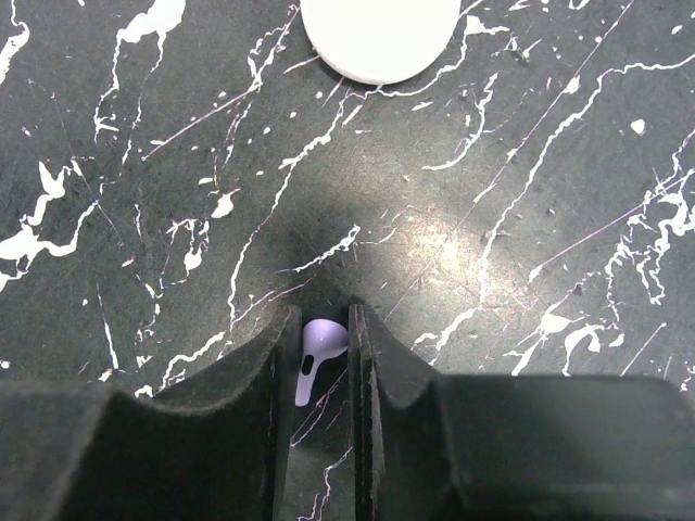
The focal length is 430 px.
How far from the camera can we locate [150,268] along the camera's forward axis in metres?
0.153

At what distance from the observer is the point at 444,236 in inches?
5.92

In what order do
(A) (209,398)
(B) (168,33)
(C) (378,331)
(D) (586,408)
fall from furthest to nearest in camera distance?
(B) (168,33), (C) (378,331), (A) (209,398), (D) (586,408)

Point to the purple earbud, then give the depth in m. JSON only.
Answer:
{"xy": [321, 345], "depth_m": 0.143}

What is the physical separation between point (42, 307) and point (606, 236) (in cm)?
20.5

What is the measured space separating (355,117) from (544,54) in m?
0.068

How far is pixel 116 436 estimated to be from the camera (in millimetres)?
32

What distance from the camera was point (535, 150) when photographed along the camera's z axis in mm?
147

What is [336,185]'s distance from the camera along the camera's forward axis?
5.89 inches

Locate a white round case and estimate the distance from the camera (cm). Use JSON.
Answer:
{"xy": [379, 38], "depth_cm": 13.1}

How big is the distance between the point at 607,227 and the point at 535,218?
0.026 metres

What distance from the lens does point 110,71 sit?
5.81 inches

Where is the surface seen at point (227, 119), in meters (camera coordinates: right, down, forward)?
(-0.042, -0.050, 0.148)

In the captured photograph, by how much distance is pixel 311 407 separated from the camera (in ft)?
0.514

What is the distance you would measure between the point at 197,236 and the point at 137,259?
0.078ft

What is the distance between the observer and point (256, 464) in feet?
0.221

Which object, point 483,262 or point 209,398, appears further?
point 483,262

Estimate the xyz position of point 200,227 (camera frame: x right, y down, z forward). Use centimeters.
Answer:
(-5.3, -1.3, 15.2)

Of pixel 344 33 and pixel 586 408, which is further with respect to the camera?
pixel 344 33
